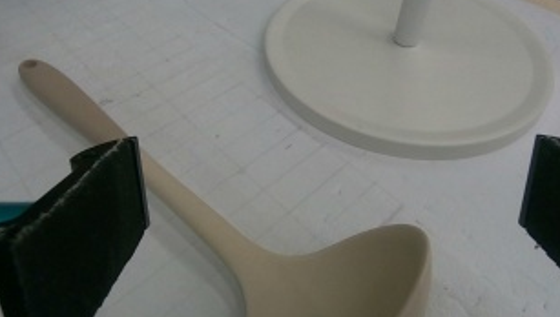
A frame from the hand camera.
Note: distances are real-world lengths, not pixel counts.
> Measure how far the point at (225,61) and the point at (82,48) are from each other.
approximately 4.4 in
> Of the two, the point at (336,71) and the point at (546,13), which one is farther back?
the point at (546,13)
> Give the 3D distance separating the point at (413,39) and the point at (546,13).
approximately 6.1 in
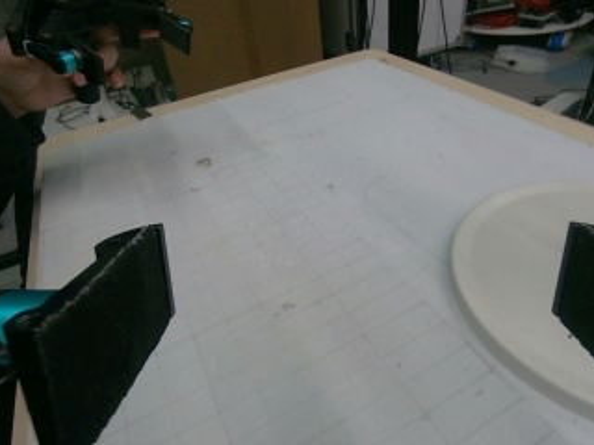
> Measure how far the point at (21,97) and the point at (104,208) are from each other.
approximately 5.0 in
> Of the two, the point at (546,405) and the point at (104,208), which one is farther back?
the point at (104,208)
> Give the 3D distance separating the point at (355,115) and the point at (36,45).
approximately 13.0 in
